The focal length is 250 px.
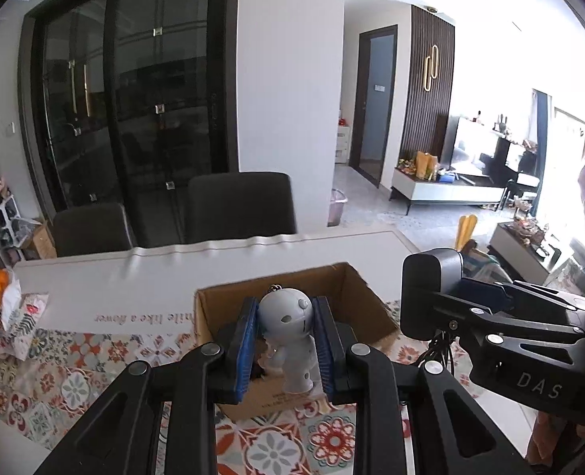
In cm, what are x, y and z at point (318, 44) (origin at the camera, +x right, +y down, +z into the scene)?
(15.9, -109.8, 106.7)

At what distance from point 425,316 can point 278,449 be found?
31.0 centimetres

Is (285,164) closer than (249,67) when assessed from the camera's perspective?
No

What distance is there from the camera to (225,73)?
41.75 inches

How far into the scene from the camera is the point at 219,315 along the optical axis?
349 mm

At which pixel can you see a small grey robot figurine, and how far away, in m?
(290, 342), 0.105 m

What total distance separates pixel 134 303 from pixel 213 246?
0.27 m

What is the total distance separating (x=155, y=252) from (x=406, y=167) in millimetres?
2491

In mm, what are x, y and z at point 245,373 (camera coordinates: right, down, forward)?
(-16, 48, 77)

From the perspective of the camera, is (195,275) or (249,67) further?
(249,67)

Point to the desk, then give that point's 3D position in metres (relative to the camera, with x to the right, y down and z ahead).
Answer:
(148, 286), at (-0.343, 0.116, 0.506)

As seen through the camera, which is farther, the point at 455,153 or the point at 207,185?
the point at 455,153

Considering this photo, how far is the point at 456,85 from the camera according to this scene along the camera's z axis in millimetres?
1984

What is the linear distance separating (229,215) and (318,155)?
88.0 cm

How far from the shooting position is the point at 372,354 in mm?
75

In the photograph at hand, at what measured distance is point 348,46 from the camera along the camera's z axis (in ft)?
8.98

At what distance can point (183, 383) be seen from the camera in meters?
0.06

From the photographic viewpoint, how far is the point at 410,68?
1.88 meters

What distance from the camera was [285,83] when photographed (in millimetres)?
1177

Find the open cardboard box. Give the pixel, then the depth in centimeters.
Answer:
(357,302), 36.3 centimeters
